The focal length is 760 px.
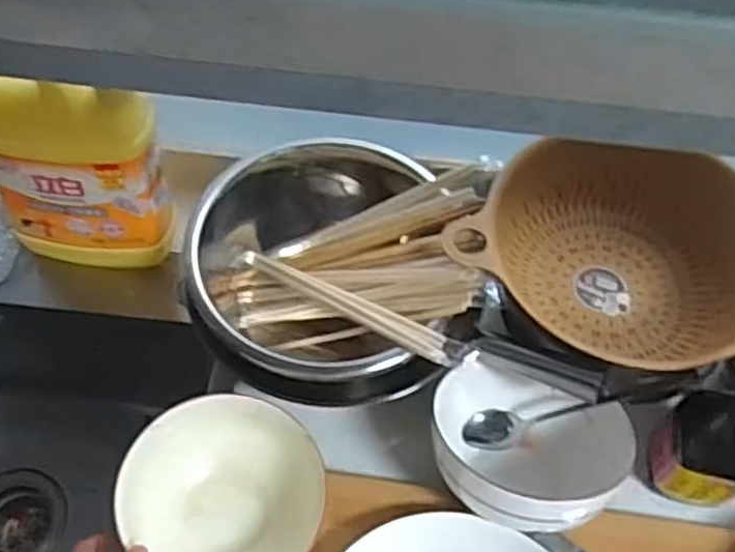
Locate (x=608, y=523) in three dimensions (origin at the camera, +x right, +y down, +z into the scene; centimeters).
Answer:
(20.2, 20.7, 63.8)

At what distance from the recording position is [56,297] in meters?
0.741

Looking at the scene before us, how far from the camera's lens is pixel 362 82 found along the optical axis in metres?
0.257

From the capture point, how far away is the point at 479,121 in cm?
26.1

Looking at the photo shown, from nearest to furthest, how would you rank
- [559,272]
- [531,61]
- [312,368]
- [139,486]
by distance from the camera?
[531,61] < [139,486] < [312,368] < [559,272]

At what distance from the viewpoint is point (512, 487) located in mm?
613

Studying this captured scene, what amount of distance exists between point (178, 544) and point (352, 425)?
16.9 cm

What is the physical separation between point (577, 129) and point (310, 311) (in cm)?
42.0

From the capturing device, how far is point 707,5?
0.885ft

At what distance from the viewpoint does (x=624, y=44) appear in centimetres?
25.8

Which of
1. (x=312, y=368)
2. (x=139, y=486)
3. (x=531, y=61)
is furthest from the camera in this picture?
(x=312, y=368)

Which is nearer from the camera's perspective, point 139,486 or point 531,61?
point 531,61

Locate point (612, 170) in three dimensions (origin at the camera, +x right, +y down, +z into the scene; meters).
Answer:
(0.224, -0.097, 0.703)

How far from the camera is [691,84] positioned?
0.257m

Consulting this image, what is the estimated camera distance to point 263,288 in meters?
0.691

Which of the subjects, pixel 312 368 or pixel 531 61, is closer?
pixel 531 61

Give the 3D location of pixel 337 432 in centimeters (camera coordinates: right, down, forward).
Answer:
(-2.5, 13.4, 64.7)

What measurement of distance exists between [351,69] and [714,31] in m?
0.127

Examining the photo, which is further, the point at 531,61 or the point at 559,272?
the point at 559,272

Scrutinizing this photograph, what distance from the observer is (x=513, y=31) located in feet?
0.857

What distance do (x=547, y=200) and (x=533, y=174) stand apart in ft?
0.089

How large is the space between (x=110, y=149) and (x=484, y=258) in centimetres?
30.9

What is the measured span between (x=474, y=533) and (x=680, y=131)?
1.301 feet
